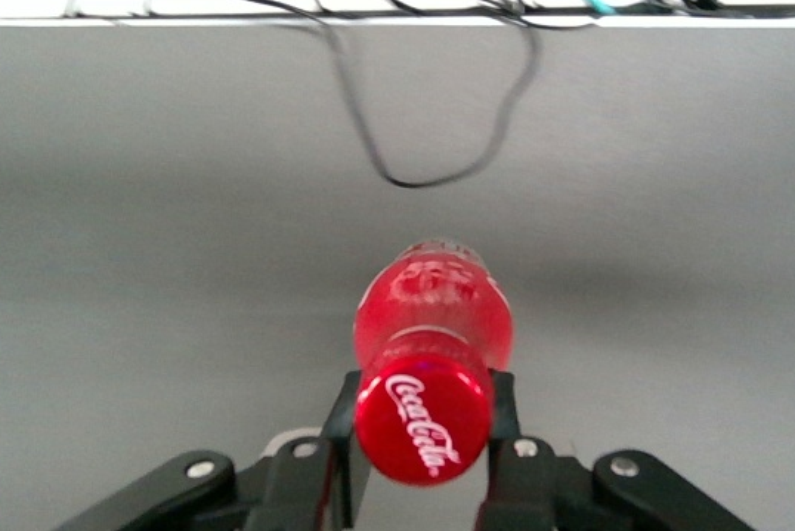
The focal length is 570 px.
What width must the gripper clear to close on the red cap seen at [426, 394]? approximately 2.4 centimeters
